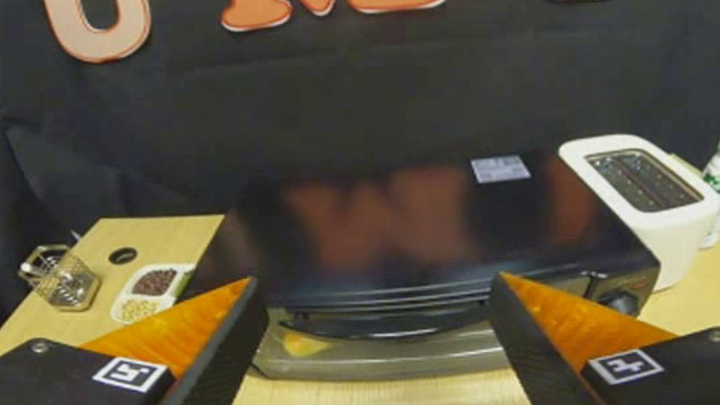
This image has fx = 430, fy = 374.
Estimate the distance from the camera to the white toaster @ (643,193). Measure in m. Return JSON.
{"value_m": 0.410}
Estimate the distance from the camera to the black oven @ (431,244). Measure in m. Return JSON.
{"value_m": 0.348}
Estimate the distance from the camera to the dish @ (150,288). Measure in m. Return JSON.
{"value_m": 0.586}
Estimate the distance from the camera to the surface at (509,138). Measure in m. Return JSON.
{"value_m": 0.768}
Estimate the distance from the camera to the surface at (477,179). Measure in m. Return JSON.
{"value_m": 0.436}
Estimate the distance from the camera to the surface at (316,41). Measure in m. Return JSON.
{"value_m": 0.685}
